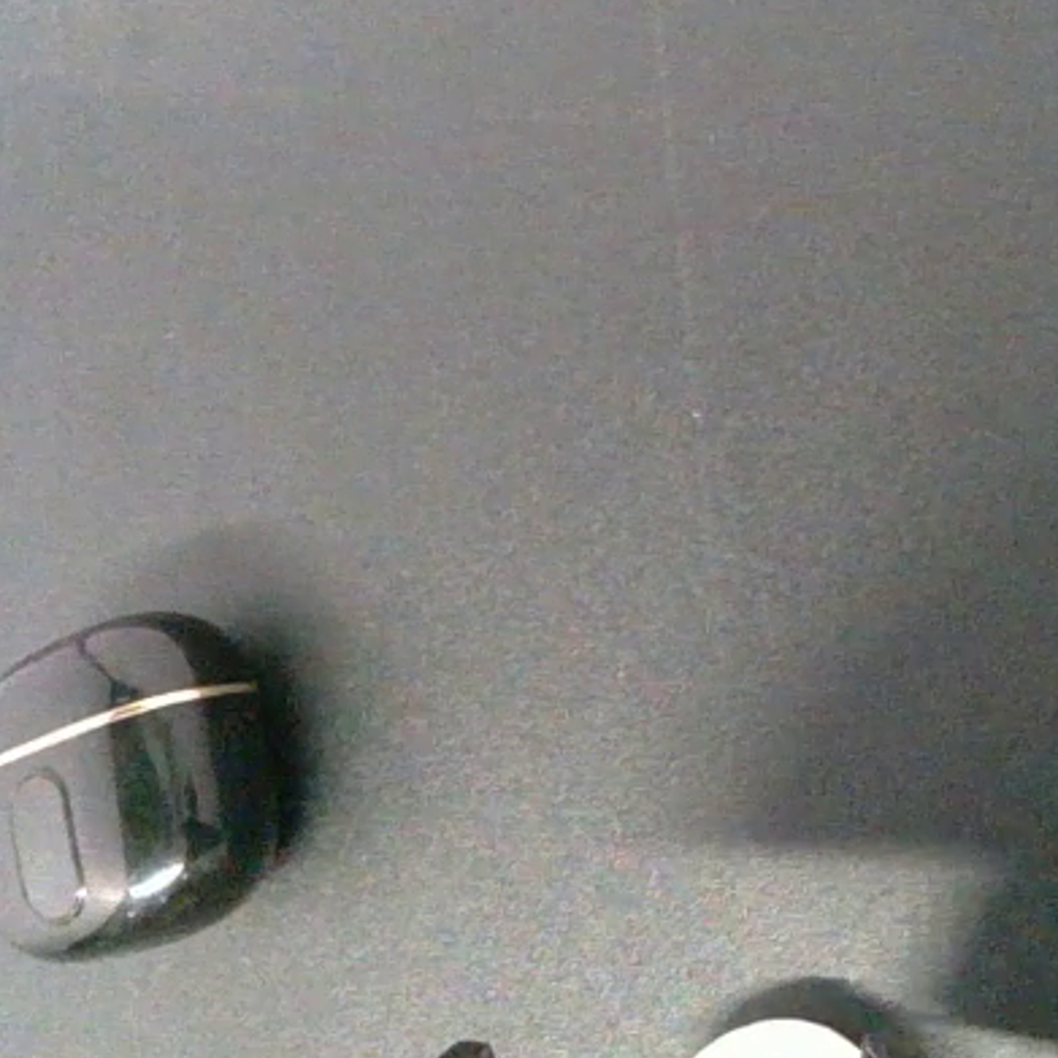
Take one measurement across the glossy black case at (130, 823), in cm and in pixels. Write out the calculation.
True size: about 4.3 cm
Edge pixels: (89, 631), (155, 940)
Size in pixels = sqrt((155 - 89)^2 + (940 - 631)^2) = 316 px
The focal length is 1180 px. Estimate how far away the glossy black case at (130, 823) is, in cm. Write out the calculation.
Distance = focal length * true size / size in pixels = 1180 * 4.3 / 316 = 16.1 cm
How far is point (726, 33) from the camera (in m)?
0.138
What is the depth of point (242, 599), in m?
0.174
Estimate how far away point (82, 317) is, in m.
0.200
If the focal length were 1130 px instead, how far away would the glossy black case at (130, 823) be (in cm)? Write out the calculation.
Distance = focal length * true size / size in pixels = 1130 * 4.3 / 316 = 15.4 cm
